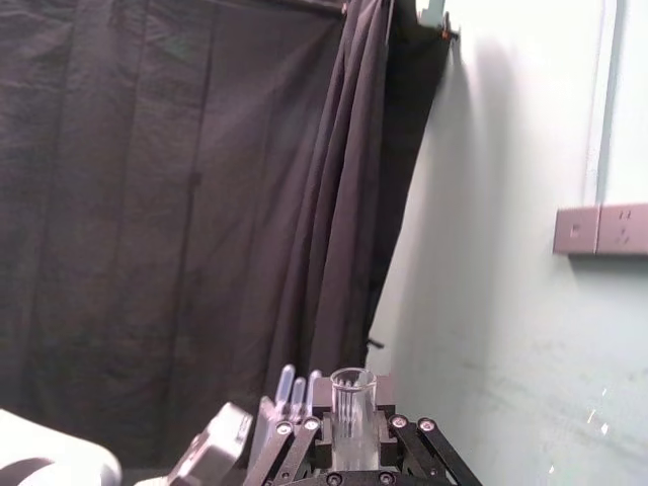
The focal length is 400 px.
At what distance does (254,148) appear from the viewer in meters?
1.192

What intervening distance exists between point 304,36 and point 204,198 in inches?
23.28

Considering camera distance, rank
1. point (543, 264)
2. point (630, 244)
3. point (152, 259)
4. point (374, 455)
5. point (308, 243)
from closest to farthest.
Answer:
point (374, 455)
point (630, 244)
point (543, 264)
point (308, 243)
point (152, 259)

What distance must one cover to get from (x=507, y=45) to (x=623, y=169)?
0.525m

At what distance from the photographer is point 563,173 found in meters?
0.836

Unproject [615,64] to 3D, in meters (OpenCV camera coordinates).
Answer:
(0.562, -0.354, 0.766)

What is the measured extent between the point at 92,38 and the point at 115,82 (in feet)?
0.451

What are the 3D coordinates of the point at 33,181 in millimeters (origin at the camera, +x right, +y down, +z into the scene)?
(-810, -181, 1096)

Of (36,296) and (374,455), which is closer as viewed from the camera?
(374,455)

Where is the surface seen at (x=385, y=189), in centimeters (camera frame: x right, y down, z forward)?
(17.7, -16.8, 117.8)

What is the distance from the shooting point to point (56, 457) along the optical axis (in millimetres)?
350

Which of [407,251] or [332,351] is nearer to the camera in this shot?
[332,351]

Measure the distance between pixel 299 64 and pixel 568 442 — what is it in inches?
46.27

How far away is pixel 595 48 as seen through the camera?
81.2 cm

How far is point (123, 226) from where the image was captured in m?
1.130

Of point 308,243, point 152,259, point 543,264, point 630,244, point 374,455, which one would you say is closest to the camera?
point 374,455

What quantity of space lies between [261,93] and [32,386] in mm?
1049

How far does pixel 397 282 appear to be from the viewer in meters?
1.400

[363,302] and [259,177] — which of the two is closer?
[363,302]

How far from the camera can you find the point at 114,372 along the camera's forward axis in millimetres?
1117

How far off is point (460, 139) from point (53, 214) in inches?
46.86

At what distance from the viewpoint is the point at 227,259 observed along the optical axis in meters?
1.172

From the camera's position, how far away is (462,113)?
3.937 feet
